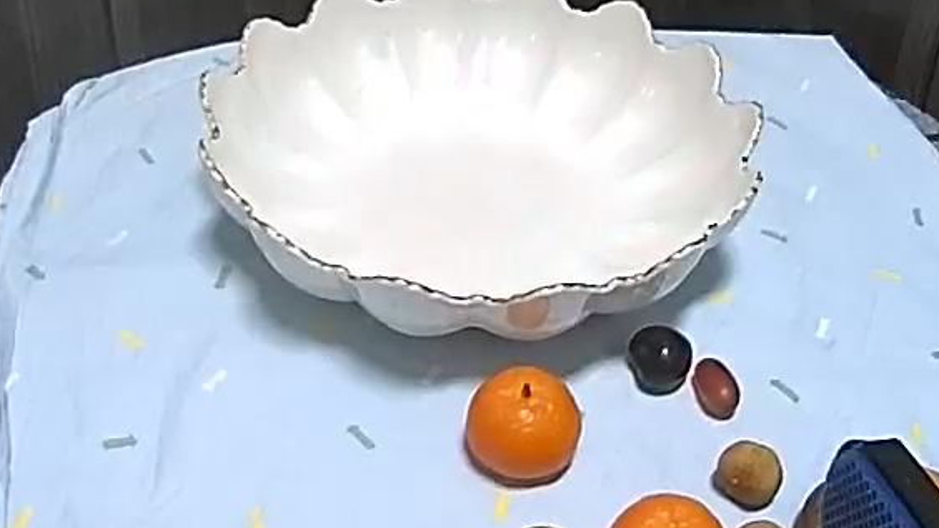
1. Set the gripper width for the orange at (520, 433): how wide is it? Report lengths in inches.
1.8 in or so.
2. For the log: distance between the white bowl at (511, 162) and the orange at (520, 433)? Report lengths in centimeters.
It's about 21.2 cm.
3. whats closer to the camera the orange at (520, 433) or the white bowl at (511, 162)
The orange, it seems.
